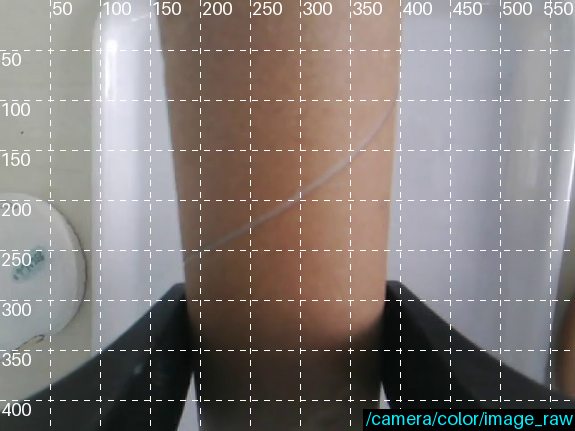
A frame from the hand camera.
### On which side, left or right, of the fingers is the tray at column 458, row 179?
right

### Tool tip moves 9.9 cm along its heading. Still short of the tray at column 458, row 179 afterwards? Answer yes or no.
no

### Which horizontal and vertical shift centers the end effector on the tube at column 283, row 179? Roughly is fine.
left by 0 cm, then up by 5 cm

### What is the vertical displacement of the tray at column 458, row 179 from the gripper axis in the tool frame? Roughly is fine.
up by 2 cm

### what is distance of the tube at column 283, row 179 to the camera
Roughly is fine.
8 cm

